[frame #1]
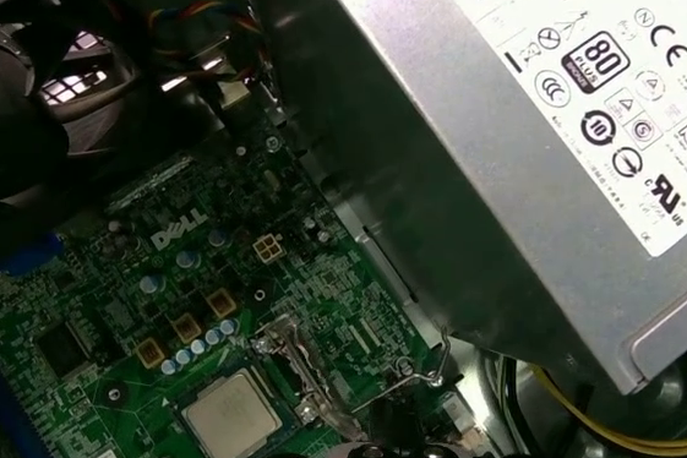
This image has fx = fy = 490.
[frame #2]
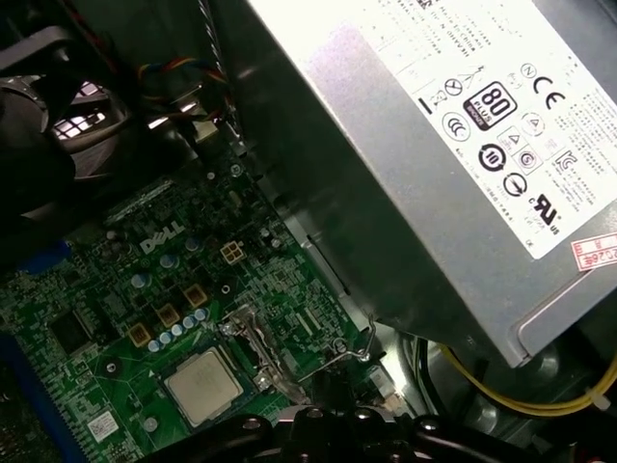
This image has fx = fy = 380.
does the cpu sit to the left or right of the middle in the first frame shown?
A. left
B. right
A.
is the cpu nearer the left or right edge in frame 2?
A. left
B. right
A.
